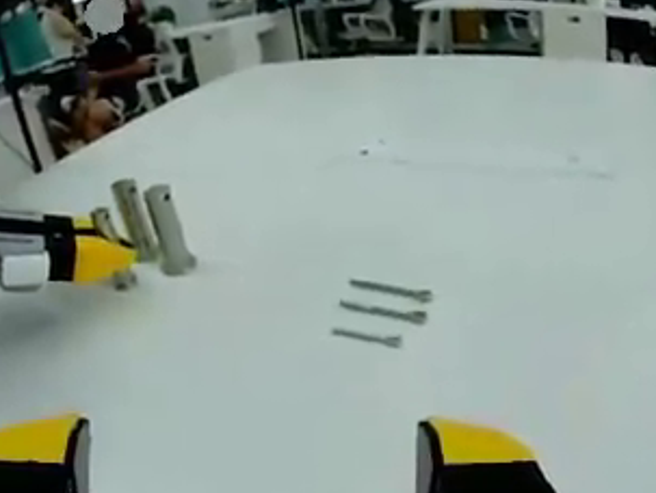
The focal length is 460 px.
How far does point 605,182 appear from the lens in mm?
363

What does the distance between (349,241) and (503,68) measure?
2.103 ft

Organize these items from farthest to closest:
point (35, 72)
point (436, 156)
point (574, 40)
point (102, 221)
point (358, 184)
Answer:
point (574, 40), point (35, 72), point (436, 156), point (358, 184), point (102, 221)

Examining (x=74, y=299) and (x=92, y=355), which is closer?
(x=92, y=355)

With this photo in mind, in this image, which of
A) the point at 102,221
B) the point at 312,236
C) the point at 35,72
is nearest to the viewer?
the point at 102,221

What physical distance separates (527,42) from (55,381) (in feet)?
14.419

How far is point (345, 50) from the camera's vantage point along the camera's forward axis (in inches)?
181.69

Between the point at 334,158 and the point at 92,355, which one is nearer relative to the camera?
the point at 92,355

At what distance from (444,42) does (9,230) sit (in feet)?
14.384

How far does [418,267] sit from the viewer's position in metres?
0.297

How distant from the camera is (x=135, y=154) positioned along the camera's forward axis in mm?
580

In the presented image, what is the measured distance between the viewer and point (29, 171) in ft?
5.632

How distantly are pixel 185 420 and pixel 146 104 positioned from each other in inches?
92.64

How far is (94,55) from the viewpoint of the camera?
2166mm

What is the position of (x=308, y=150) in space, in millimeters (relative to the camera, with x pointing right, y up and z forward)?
(-20, 107, 503)

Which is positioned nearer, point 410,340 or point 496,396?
point 496,396

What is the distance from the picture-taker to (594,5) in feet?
7.923

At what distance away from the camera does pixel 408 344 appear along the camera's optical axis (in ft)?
0.783

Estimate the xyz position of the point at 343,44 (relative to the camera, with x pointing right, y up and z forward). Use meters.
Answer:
(0.233, 2.151, 4.596)

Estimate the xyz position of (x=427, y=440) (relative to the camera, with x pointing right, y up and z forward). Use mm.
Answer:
(25, -44, 98)

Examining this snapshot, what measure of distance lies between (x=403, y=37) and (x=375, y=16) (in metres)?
0.371

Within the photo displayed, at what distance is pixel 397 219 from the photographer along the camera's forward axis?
13.85 inches

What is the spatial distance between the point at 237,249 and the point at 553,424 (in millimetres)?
247
